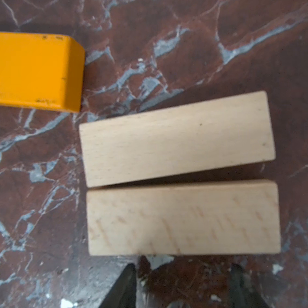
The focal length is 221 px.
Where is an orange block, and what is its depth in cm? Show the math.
Location: (11, 68)
Endpoints: (10, 106), (17, 33)
Size in the image = sqrt((17 - 10)^2 + (106 - 33)^2) = 73 px
True size: about 2.9 cm
Depth = focal length * true size / size in the image = 221 * 2.9 / 73 = 8.8 cm
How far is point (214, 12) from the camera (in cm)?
10.0
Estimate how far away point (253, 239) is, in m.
0.08
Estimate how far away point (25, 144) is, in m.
0.11
